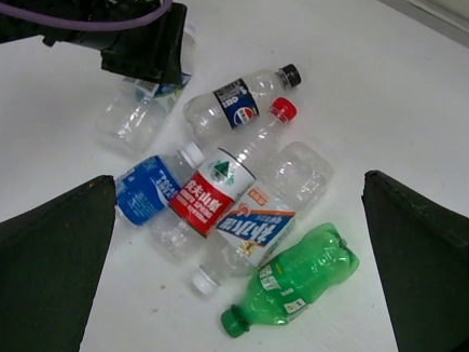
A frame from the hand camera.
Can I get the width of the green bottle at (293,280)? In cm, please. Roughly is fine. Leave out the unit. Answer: 6
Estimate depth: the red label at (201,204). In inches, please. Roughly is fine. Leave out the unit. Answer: 19
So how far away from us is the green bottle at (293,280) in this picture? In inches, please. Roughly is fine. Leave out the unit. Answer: 17
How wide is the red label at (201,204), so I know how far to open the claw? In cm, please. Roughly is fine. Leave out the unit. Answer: 5
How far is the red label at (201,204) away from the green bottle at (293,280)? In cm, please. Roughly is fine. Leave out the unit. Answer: 13
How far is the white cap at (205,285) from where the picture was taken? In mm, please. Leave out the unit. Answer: 457
